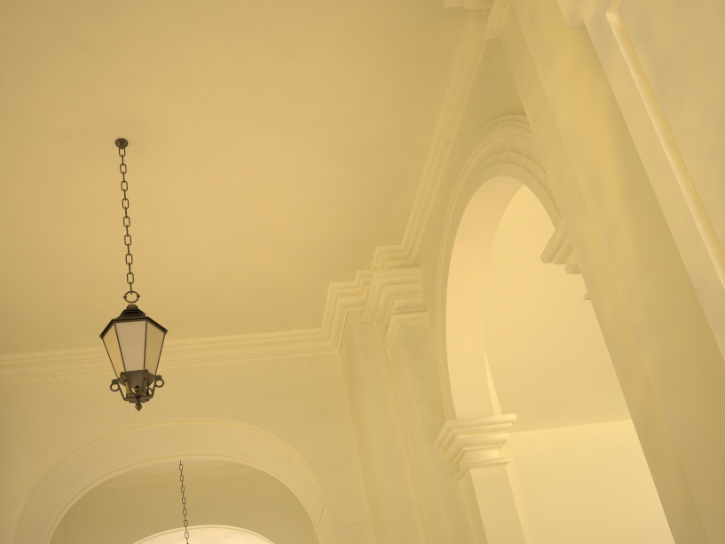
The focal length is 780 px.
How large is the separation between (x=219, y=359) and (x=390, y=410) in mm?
2440

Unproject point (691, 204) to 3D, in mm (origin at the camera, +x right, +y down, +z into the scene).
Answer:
(883, -173, 2196)

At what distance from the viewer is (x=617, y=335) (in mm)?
4062

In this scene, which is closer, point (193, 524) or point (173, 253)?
point (173, 253)

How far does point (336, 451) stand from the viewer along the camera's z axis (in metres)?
9.26

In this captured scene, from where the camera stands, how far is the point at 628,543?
13752 millimetres

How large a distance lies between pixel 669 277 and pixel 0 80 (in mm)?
5208

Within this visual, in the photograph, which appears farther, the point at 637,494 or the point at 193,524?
the point at 637,494

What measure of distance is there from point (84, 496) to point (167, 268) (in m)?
6.52

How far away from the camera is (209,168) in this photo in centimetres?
733

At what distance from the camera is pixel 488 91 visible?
6.49m

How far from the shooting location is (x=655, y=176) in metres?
2.34

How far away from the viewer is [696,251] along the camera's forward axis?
2.16 meters

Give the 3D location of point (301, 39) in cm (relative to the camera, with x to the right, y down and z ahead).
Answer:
(-48, -176, 641)

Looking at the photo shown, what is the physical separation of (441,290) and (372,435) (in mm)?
1872

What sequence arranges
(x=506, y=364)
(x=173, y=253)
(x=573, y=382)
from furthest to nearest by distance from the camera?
(x=573, y=382) → (x=506, y=364) → (x=173, y=253)

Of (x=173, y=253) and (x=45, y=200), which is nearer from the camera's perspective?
(x=45, y=200)

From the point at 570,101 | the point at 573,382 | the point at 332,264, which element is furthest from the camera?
the point at 573,382

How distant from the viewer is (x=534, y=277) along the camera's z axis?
10.1m

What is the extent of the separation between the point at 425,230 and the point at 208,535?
802 cm

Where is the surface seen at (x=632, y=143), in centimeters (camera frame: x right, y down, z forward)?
(107, -50, 329)

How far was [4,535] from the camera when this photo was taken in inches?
320

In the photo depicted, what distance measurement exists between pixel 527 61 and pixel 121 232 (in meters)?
4.45
